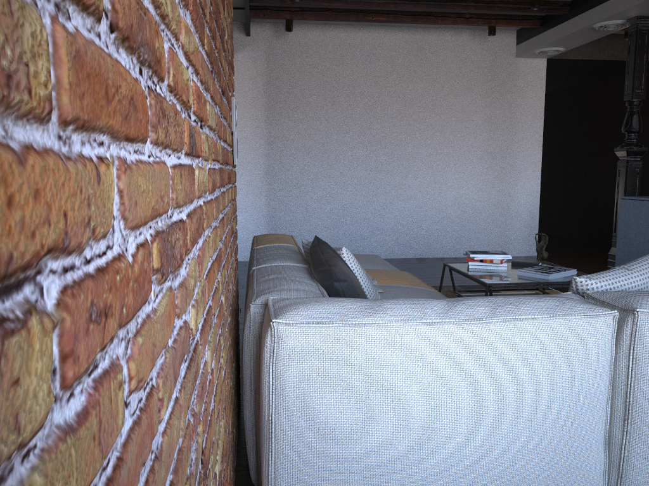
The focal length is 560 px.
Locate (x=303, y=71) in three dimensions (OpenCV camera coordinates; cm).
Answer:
(-24, -202, 647)

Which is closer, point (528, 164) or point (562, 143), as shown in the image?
point (528, 164)

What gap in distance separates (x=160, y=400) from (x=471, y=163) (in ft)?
22.1

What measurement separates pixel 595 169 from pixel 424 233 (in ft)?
10.9

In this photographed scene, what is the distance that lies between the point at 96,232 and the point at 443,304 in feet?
4.75

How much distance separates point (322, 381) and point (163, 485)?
1.02 metres

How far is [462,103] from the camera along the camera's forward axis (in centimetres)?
674

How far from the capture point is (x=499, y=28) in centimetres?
659

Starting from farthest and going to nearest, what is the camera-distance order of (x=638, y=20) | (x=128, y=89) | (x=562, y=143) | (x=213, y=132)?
(x=562, y=143) → (x=638, y=20) → (x=213, y=132) → (x=128, y=89)

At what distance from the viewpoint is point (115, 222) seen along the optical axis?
38cm

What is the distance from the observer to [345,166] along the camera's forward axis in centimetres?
667

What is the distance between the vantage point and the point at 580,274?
3.52 metres

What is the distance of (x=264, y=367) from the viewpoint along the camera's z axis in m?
1.55

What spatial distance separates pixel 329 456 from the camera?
1536 mm

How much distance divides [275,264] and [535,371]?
1232 mm

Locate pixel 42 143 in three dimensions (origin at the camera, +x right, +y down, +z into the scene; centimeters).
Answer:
(-13, -5, 25)

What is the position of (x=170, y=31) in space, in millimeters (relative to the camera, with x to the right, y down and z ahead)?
(-174, -244, 635)

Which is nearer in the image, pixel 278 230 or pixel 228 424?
pixel 228 424

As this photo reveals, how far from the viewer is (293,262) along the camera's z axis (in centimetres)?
252

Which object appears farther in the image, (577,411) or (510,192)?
(510,192)

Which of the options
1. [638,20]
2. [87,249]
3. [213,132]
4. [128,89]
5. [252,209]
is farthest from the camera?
[252,209]

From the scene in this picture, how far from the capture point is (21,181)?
216 millimetres

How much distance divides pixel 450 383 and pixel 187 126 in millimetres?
1106
